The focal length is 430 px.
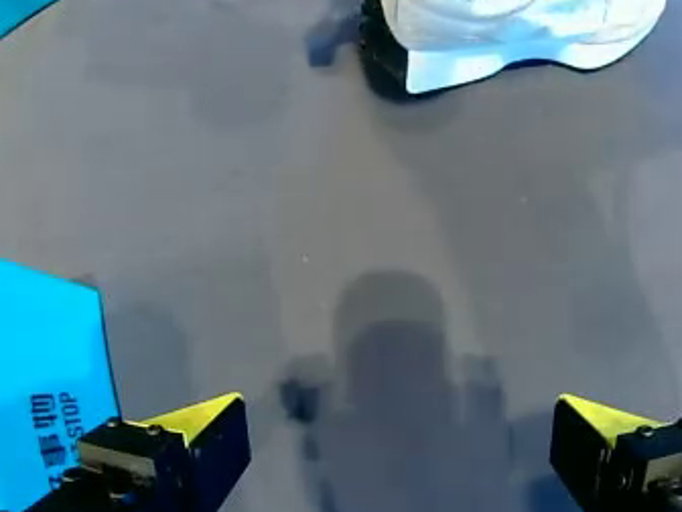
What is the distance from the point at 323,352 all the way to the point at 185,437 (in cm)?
18.8

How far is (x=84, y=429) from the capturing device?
0.755 feet

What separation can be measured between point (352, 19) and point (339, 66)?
0.175ft

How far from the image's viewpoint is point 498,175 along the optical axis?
0.281 m

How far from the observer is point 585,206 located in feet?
0.880

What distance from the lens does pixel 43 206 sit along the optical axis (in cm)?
32.5

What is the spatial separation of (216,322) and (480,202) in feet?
0.646

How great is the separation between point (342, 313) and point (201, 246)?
111mm

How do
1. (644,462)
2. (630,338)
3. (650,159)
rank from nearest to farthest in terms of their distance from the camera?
(644,462) < (630,338) < (650,159)

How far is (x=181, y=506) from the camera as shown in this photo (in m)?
0.073

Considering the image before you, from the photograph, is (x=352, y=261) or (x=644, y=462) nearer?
(x=644, y=462)

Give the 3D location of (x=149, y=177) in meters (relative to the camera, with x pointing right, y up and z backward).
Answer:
(-0.154, 0.060, -0.314)

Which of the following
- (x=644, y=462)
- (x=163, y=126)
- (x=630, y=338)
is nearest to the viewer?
(x=644, y=462)

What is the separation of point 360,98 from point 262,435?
9.76 inches

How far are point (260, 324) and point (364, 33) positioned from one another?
0.220 m

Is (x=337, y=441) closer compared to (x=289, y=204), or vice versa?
(x=337, y=441)

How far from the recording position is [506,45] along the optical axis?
263mm

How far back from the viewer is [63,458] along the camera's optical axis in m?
0.200

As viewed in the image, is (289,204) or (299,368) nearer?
(299,368)

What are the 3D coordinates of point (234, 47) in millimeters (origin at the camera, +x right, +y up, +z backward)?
(-97, 177, -334)

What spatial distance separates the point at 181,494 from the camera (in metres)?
0.074

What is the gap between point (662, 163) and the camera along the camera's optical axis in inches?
10.50

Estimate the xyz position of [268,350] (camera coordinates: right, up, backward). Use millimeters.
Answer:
(-48, -61, -274)
